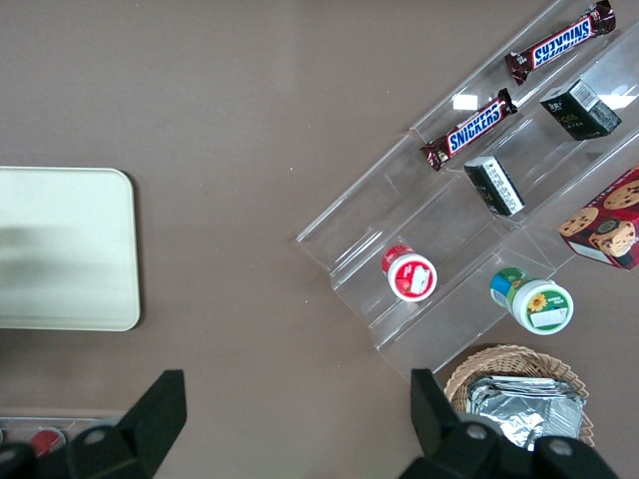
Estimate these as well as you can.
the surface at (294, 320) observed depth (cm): 63.6
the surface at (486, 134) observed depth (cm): 56.9
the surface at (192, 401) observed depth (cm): 66.3
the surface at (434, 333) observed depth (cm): 55.1
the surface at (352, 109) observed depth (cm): 58.3
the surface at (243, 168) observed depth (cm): 60.0
